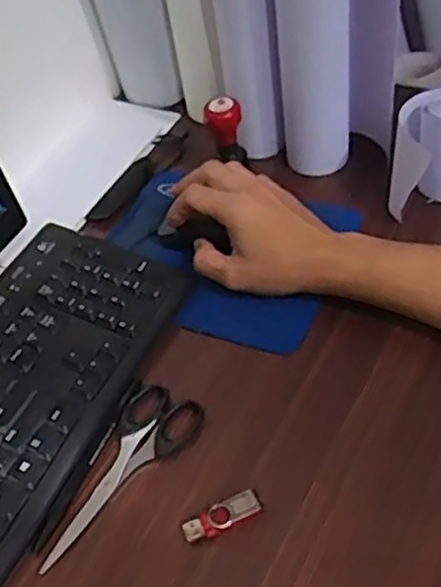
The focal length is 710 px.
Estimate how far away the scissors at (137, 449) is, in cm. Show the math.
Opposite edges: (38, 570), (204, 419)
True size across the line of sight ≈ 15.7 cm
Size in pixels = √((204 - 38)² + (570 - 419)²) = 224 px
Depth = focal length × true size / size in pixels = 710 × 15.7 / 224 = 49.8 cm
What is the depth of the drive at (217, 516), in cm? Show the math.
Opposite edges: (184, 537), (258, 497)
True size across the line of sight ≈ 5.6 cm
Size in pixels = √((258 - 184)² + (537 - 497)²) = 84 px
Depth = focal length × true size / size in pixels = 710 × 5.6 / 84 = 47.3 cm
